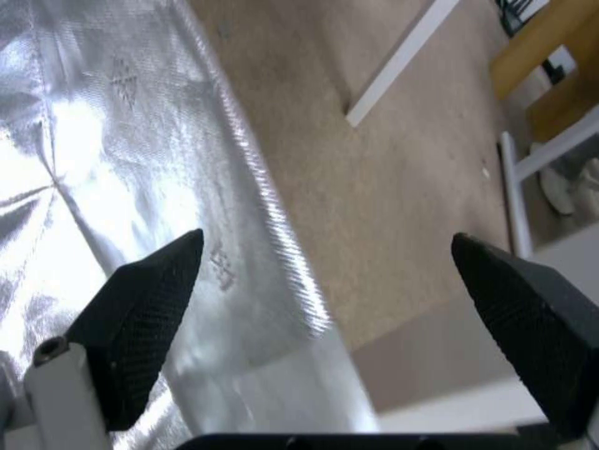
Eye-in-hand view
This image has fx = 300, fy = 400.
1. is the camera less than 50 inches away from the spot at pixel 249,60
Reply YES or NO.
YES
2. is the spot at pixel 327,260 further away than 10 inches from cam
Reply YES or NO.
YES
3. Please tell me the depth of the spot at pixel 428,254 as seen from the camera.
The depth is 25.9 inches.
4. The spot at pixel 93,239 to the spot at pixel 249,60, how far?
Around 14.6 inches.
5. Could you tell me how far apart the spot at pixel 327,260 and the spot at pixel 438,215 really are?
They're about 15.4 inches apart.
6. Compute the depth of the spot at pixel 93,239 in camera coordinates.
The camera is 13.1 inches from the spot at pixel 93,239.
